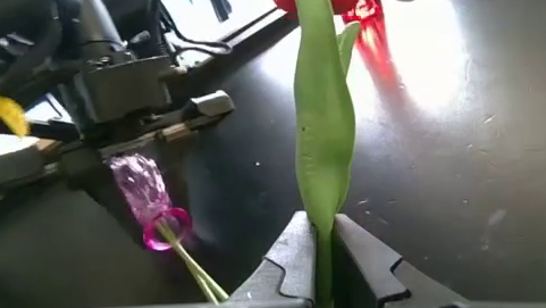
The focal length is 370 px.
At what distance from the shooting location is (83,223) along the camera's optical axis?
1.278 ft

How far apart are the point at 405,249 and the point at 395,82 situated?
204mm

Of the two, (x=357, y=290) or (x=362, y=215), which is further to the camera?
(x=362, y=215)

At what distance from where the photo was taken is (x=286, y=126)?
385 millimetres

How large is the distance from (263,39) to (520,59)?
380 millimetres

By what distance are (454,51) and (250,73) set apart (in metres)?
0.263

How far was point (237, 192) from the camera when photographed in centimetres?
33.3

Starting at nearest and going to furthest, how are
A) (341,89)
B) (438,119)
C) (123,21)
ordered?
(341,89)
(438,119)
(123,21)

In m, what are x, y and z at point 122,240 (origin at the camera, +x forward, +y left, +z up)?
(0.344, 0.138, -0.080)

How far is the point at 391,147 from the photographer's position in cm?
30.4

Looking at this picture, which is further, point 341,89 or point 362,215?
point 362,215

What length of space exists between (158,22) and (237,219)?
31.9 cm

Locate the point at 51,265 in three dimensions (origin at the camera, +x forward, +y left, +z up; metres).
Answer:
(0.354, 0.208, -0.105)

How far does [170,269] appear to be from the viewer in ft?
0.956

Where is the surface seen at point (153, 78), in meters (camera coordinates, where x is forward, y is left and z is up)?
(0.252, 0.079, 0.050)

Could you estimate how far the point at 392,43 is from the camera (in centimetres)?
44.0

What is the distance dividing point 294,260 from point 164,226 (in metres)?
0.230

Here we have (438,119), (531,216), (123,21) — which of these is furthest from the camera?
(123,21)

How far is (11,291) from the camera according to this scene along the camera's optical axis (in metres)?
0.346

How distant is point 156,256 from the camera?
30.9 centimetres

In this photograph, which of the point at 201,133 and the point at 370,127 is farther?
the point at 201,133

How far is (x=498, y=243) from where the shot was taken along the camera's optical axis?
0.207 metres

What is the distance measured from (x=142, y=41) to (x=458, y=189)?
41.9 centimetres
